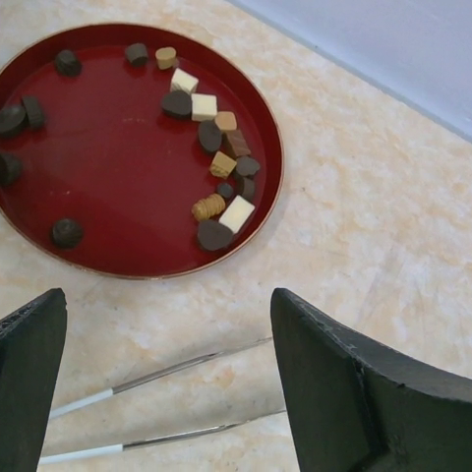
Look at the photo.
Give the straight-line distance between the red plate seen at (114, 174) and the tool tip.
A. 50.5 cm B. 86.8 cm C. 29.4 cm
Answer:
C
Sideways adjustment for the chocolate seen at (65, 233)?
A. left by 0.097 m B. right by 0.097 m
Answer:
A
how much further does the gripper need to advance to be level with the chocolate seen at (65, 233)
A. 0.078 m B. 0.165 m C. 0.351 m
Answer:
B
